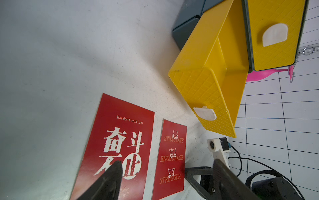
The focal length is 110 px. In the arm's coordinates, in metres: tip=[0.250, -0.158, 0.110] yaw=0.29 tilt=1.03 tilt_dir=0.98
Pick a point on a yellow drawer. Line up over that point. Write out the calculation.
Yellow drawer: at (204, 83)
Spot straight below the gripper: (111, 145)
Offset right in the image ≈ 0.065 m
Offset up in the image ≈ 0.077 m
Image right, in the arm's axes = (cos(yaw), sin(yaw)) = (cos(0.29), sin(0.29)) = (0.958, 0.286)
Image up, in the arm's axes = (-sin(yaw), cos(yaw)) = (-0.286, 0.958)
Move = offset right * image right + offset up * image up = 0.065 * (0.958, 0.286) + 0.077 * (-0.286, 0.958) = (0.040, 0.092) m
New position = tip + move = (0.250, -0.158) + (0.040, 0.092) = (0.290, -0.066) m
Length of the move = sqrt(0.040^2 + 0.092^2) = 0.100 m
Lined up before the move (within 0.02 m)? 0.100 >= 0.02, so no
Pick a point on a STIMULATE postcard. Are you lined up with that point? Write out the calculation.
STIMULATE postcard: at (172, 156)
Spot straight below the gripper: (111, 145)
Offset right in the image ≈ 0.140 m
Offset up in the image ≈ -0.050 m
Image right, in the arm's axes = (cos(yaw), sin(yaw)) = (cos(0.29), sin(0.29)) = (0.958, 0.286)
Image up, in the arm's axes = (-sin(yaw), cos(yaw)) = (-0.286, 0.958)
Move = offset right * image right + offset up * image up = 0.140 * (0.958, 0.286) + (-0.050) * (-0.286, 0.958) = (0.148, -0.008) m
New position = tip + move = (0.250, -0.158) + (0.148, -0.008) = (0.398, -0.166) m
Length of the move = sqrt(0.148^2 + (-0.008)^2) = 0.148 m
Lined up (within 0.02 m)? 0.148 >= 0.02, so no
